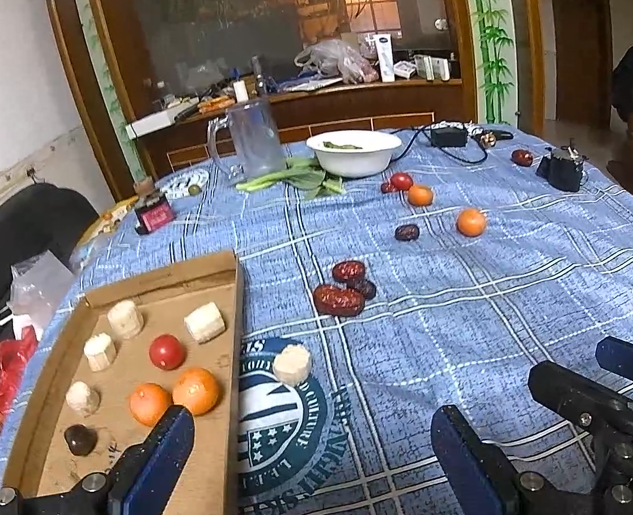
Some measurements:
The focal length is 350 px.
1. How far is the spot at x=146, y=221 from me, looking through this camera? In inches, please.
~20.3 in.
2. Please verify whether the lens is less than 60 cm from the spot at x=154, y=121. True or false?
False.
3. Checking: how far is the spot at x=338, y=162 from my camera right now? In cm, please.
~51.9 cm.
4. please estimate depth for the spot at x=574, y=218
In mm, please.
~375 mm.
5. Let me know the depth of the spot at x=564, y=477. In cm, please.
~14.1 cm.
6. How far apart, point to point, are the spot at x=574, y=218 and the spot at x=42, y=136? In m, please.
~1.871 m.
